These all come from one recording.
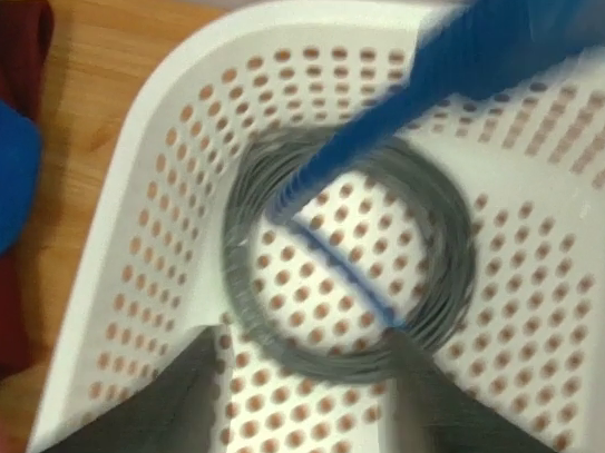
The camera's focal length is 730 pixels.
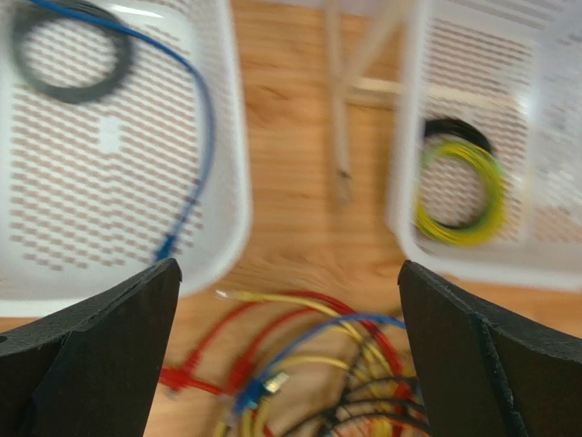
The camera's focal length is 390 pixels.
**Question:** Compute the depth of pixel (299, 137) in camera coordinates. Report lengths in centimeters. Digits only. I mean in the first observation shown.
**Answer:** 34.3

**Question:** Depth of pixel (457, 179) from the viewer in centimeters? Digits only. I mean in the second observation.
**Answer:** 46.6

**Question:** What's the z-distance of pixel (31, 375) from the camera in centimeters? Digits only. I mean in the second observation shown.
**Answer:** 6.4

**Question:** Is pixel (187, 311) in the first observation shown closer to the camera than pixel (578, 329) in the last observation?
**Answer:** yes

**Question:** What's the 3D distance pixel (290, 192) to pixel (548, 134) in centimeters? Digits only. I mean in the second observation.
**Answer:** 33.6

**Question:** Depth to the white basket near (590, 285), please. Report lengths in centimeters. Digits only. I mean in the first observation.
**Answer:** 32.8

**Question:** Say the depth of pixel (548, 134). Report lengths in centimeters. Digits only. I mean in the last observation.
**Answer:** 48.8

